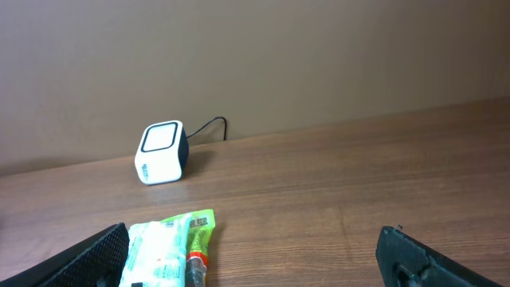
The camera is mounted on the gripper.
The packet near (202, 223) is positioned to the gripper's left.
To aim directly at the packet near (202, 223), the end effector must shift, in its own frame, down.
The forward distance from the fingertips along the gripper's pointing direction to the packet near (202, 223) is 19.8 centimeters.
